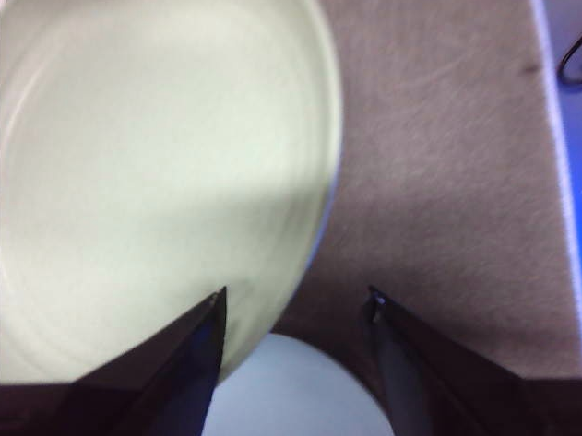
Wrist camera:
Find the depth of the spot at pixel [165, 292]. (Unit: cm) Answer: 17.5 centimeters.
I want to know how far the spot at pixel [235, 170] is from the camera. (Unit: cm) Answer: 17.5 centimeters.
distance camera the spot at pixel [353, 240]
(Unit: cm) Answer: 26.6 centimeters.
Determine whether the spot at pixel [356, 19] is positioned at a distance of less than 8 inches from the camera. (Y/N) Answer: N.
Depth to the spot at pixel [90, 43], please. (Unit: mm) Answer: 200 millimeters.
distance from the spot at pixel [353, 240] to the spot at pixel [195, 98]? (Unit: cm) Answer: 13.3 centimeters.
